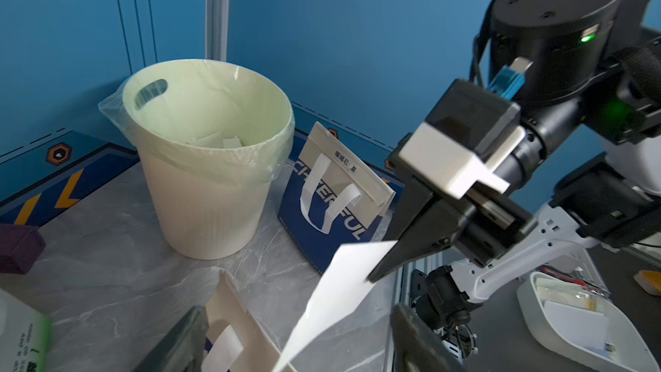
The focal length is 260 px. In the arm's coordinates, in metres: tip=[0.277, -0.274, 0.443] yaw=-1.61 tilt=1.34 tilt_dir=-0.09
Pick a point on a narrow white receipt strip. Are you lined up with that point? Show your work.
Narrow white receipt strip: at (344, 287)
Going straight down, the gripper lands: below the picture
Gap right in the picture: about 0.046 m
Gap up in the picture: about 0.050 m
Picture right, in the arm's axes = (cos(yaw), sin(yaw)) = (cos(-1.61), sin(-1.61)) = (-0.039, -0.999)
Picture up, in the arm's axes = (-sin(yaw), cos(yaw)) = (0.999, -0.039)
Move = gap right * picture right + gap up * picture up = 0.046 * (-0.039, -0.999) + 0.050 * (0.999, -0.039) = (0.048, -0.048) m
Goal = tip + move = (0.277, -0.274) + (0.048, -0.048) = (0.325, -0.322) m
Length of the move = sqrt(0.048^2 + (-0.048)^2) = 0.068 m
Lined up (within 0.02 m)? 0.068 >= 0.02, so no
